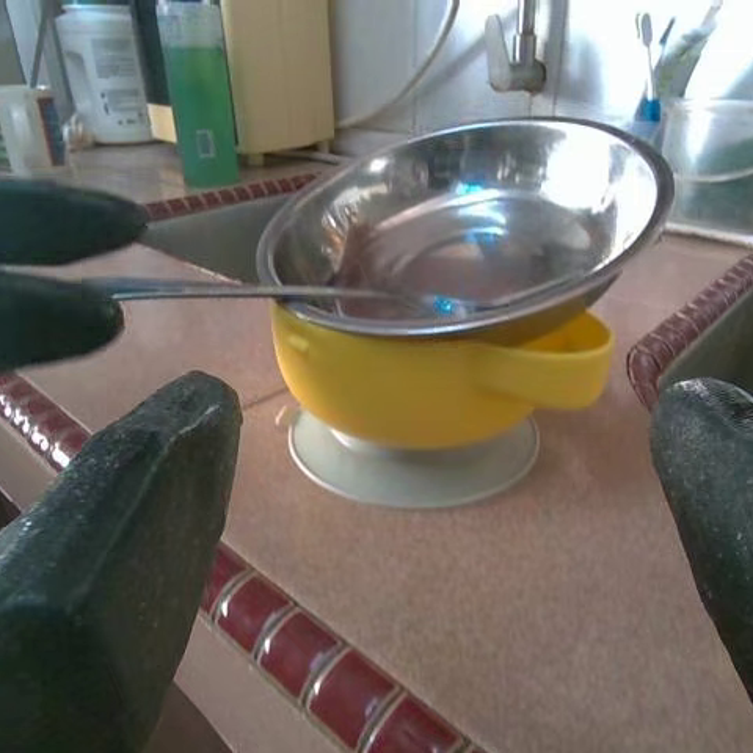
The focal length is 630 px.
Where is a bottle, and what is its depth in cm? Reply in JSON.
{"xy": [193, 46], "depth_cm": 61.9}
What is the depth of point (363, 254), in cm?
26.1
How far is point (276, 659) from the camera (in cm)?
17.0
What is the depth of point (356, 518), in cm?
21.3
